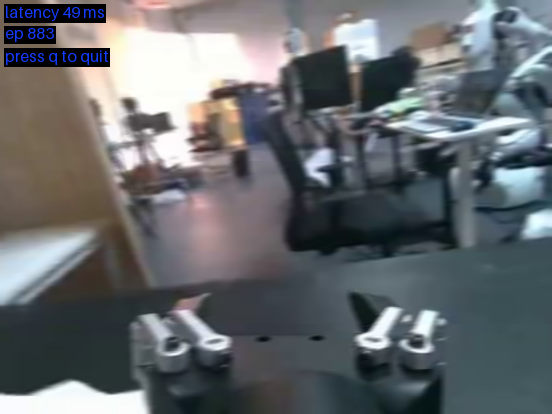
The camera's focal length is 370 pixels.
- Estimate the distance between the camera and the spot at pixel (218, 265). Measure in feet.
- approx. 9.4 ft
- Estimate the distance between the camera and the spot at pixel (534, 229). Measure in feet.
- approx. 6.0 ft
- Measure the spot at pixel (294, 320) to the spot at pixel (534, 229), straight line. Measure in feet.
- approx. 6.0 ft
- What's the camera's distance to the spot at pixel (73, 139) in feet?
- approx. 4.7 ft
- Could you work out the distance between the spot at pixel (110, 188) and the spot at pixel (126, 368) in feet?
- approx. 3.6 ft
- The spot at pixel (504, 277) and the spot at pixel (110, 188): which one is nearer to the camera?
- the spot at pixel (504, 277)
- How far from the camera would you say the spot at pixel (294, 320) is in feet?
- approx. 1.8 ft
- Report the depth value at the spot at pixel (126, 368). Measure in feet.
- approx. 1.7 ft
